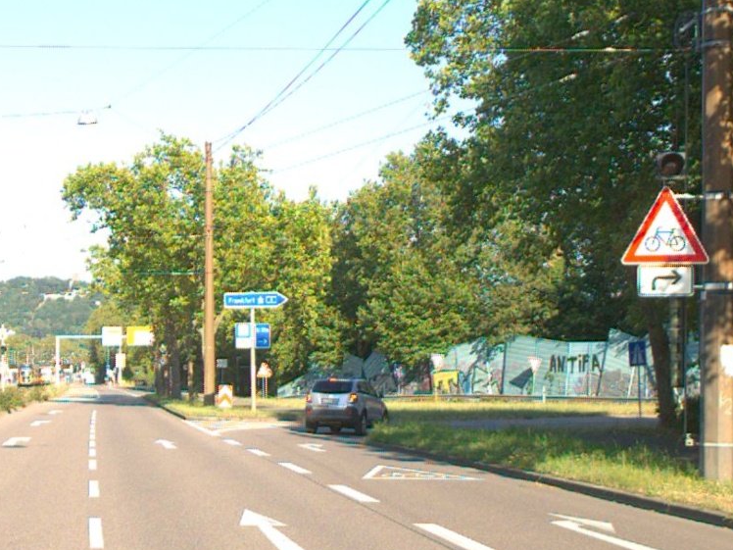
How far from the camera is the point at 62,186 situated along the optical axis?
78.6 m

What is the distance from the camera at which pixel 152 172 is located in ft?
248

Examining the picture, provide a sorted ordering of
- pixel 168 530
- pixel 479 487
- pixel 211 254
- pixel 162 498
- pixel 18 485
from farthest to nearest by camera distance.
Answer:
pixel 211 254 > pixel 479 487 > pixel 18 485 > pixel 162 498 > pixel 168 530

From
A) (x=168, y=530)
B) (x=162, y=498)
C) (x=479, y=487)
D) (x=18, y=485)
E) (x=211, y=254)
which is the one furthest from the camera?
(x=211, y=254)

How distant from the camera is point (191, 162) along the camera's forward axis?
77136mm

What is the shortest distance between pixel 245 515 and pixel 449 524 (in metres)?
2.28

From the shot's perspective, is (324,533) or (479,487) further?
(479,487)

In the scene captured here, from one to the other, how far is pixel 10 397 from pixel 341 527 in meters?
48.3

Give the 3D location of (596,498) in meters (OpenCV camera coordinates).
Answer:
(3.00, 2.81, 21.24)

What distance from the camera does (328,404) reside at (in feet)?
160

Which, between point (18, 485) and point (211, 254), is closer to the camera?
point (18, 485)

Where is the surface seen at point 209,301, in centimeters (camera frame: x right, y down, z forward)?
(-717, 112, 7184)

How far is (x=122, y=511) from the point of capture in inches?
697

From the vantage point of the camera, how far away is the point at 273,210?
78.1 metres

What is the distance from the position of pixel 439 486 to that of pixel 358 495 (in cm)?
239

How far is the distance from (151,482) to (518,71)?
70.9 feet

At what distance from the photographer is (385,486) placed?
23050 millimetres

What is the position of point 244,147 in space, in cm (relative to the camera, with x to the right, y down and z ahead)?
(-601, -596, 7785)

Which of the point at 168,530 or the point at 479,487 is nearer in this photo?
the point at 168,530

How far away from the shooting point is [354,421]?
4904cm

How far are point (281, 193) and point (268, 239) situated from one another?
10.9 ft

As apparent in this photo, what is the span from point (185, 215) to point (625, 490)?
54.8 meters

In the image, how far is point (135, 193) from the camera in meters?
75.6
